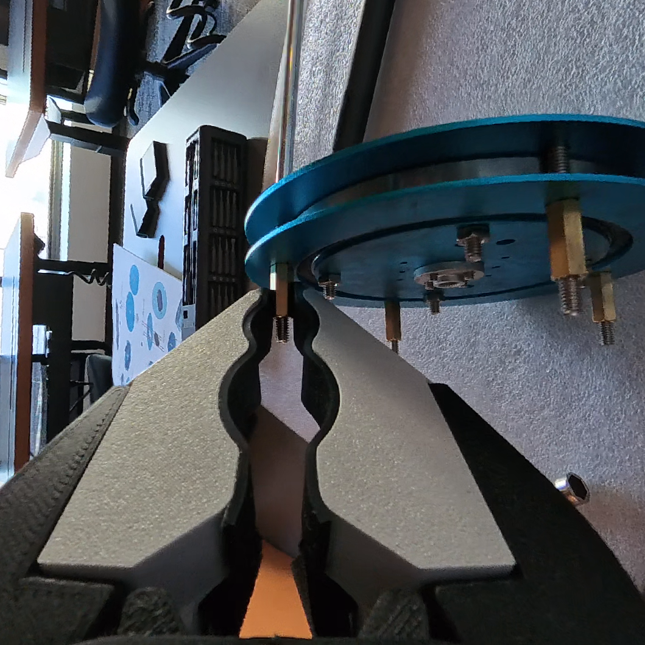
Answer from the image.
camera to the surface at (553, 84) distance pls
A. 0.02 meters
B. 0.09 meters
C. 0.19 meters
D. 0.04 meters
C
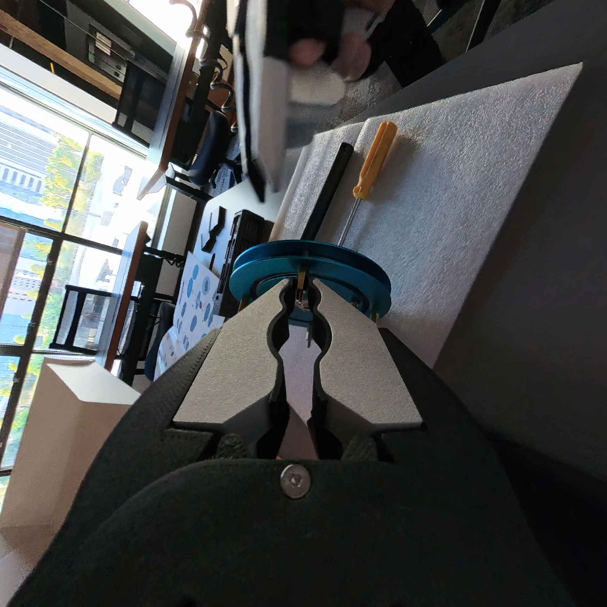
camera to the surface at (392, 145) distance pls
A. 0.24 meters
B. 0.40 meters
A
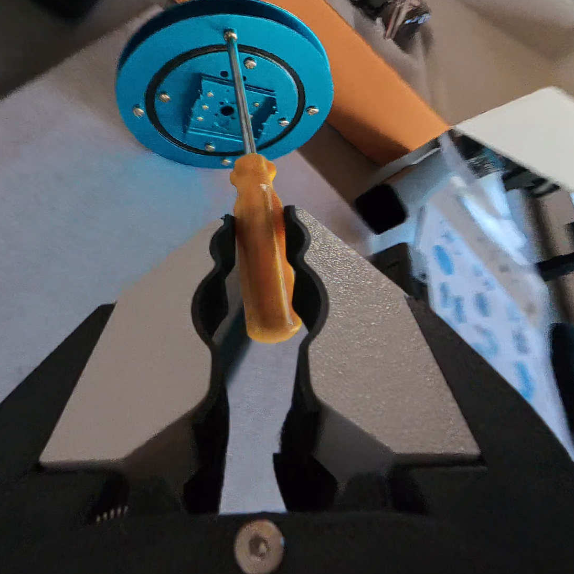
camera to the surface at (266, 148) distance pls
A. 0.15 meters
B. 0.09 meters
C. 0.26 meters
C
